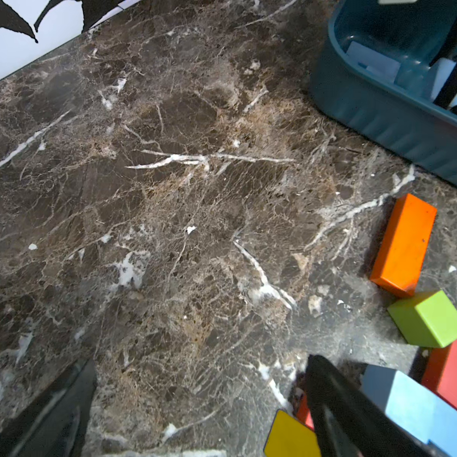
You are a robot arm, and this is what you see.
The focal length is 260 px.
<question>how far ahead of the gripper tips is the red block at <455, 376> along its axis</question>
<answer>Approximately 0.058 meters.</answer>
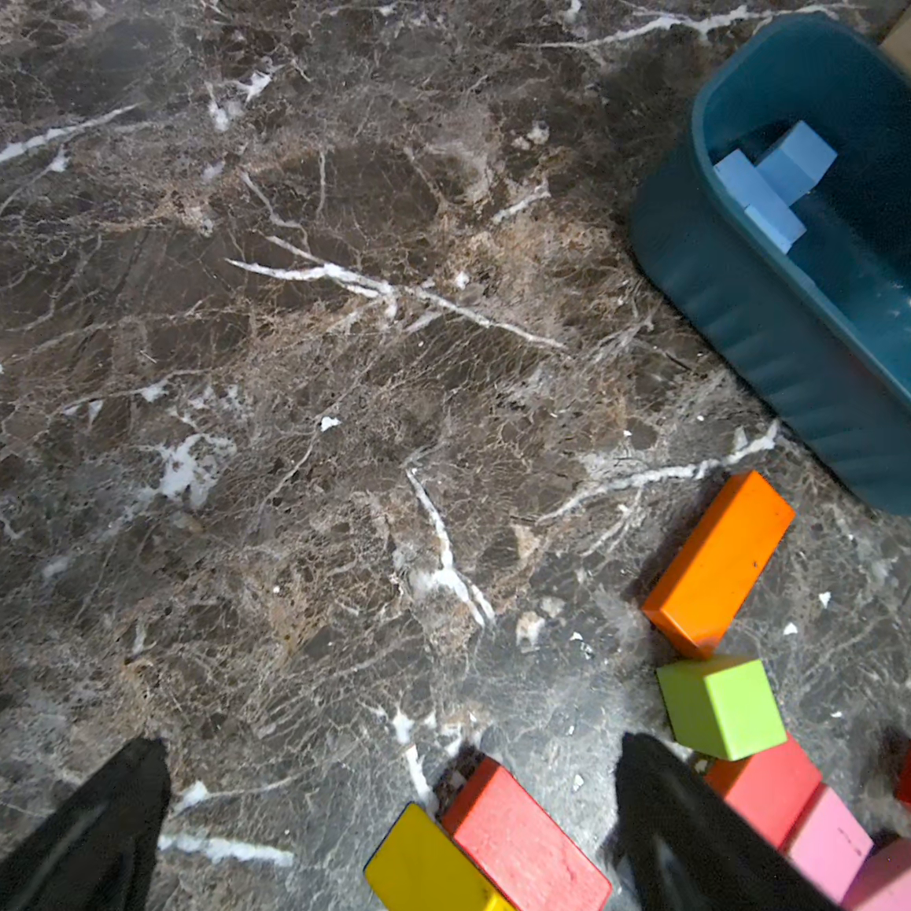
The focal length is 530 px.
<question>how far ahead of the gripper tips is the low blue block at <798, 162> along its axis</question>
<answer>Approximately 0.273 meters.</answer>
